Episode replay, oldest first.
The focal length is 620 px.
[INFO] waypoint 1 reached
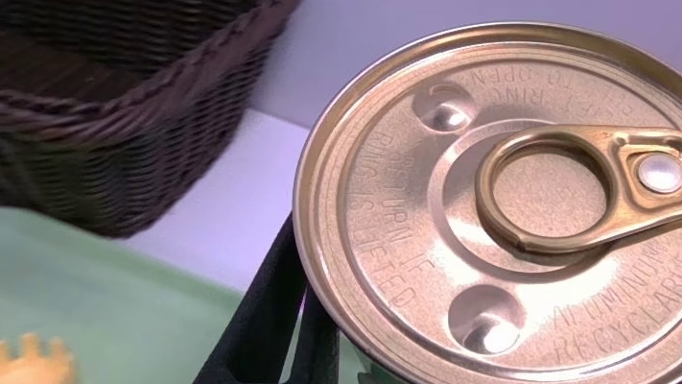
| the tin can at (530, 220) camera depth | 88 mm |
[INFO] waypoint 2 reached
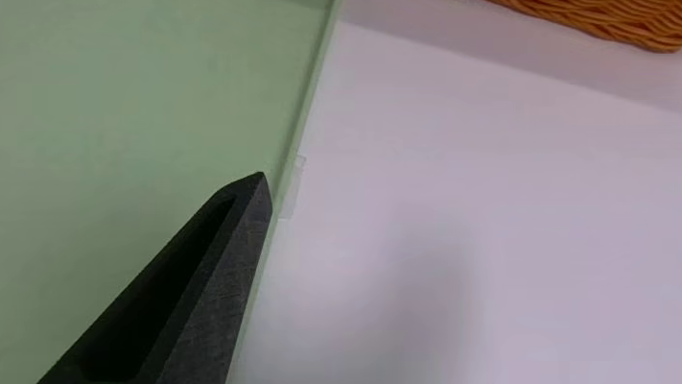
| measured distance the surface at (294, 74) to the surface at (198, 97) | 44 mm |
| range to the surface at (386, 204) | 268 mm |
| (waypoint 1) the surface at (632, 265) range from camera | 83 mm |
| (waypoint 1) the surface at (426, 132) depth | 101 mm |
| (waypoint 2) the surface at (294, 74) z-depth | 295 mm |
